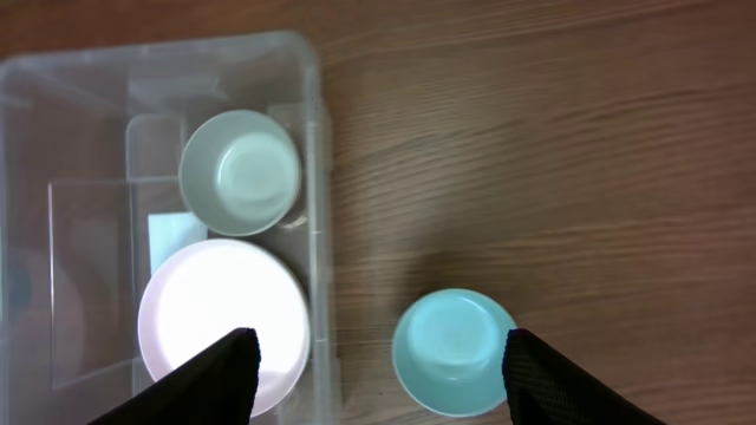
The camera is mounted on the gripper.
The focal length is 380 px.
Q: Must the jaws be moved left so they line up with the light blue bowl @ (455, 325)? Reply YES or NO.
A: NO
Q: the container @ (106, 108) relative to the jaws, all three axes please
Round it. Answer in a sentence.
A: Go 29 centimeters left, 0 centimeters up and 34 centimeters forward.
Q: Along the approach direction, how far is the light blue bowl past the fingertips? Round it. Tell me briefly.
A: Approximately 24 centimeters.
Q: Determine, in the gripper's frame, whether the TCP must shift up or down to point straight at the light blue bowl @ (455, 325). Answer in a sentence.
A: To aim directly at the light blue bowl @ (455, 325), the end effector must shift, in its own frame, down.
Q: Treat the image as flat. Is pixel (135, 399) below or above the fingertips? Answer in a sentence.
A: In the image, pixel (135, 399) is below the fingertips.
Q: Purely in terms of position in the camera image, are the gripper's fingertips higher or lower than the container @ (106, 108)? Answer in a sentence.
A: The gripper's fingertips are lower in the camera image.
